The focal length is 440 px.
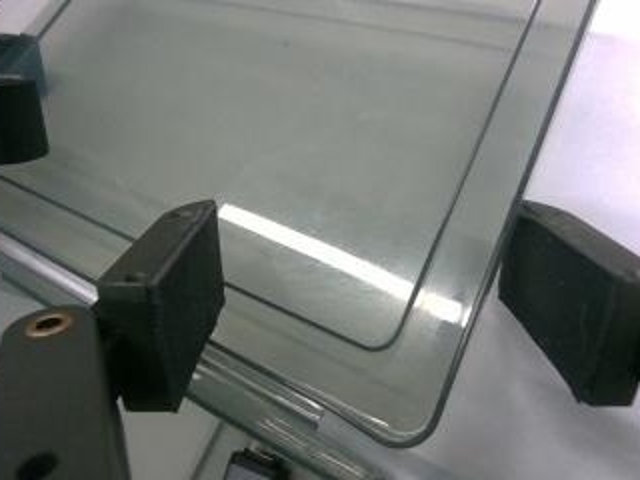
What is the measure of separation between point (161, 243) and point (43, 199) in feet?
0.359

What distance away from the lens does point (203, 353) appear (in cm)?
8.5

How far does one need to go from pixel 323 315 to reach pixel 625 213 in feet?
0.269

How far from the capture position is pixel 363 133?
5.44 inches

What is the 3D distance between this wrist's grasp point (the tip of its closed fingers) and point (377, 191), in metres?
0.028

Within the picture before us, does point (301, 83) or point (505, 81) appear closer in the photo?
point (505, 81)

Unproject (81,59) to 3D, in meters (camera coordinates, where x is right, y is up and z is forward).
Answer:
(-0.106, 0.080, 0.194)

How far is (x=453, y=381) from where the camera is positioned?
0.343ft

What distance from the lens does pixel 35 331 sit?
2.57 inches

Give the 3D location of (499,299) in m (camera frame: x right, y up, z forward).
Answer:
(0.043, -0.014, 0.104)

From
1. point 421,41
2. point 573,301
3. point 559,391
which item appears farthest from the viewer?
point 421,41

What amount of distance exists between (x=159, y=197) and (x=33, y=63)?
0.099 meters

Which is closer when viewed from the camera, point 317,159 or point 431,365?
point 431,365

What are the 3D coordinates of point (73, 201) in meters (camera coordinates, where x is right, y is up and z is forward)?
(-0.088, 0.014, 0.156)

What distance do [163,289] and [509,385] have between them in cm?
8.1

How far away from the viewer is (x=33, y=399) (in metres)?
0.052

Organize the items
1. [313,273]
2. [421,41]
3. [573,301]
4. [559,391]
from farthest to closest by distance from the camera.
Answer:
[421,41] > [313,273] > [559,391] > [573,301]

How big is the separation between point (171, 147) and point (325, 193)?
64 mm

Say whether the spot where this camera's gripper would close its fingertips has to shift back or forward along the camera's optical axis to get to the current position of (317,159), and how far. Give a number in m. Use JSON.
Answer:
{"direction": "forward", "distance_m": 0.027}

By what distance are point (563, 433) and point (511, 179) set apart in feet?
0.212

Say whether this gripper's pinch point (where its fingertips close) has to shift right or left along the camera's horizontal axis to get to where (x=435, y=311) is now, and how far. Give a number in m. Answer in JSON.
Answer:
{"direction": "right", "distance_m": 0.018}

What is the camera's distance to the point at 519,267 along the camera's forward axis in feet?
0.298

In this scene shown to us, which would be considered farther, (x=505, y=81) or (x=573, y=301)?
(x=505, y=81)

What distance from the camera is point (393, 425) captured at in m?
0.103

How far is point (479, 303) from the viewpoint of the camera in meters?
0.106

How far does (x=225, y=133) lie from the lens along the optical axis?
0.506 ft

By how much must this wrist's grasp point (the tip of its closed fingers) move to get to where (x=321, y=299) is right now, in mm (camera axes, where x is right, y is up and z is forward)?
(-11, -10, 8)
